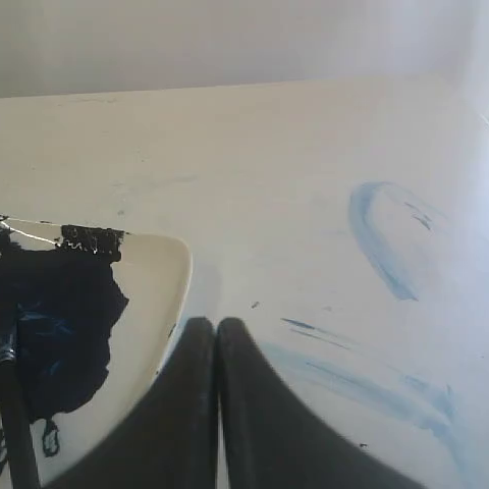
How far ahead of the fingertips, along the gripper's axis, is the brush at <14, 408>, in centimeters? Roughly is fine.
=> 13 cm more.
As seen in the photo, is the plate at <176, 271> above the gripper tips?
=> Yes.
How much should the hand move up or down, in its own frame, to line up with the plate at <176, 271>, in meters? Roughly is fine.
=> Go 0.08 m down.
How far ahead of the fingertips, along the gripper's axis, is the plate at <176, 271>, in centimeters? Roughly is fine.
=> 22 cm more.
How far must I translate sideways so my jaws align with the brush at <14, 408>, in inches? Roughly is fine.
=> 4 in to the left, roughly.
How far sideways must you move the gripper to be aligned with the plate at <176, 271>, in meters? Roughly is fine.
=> Just about 0.02 m to the left.
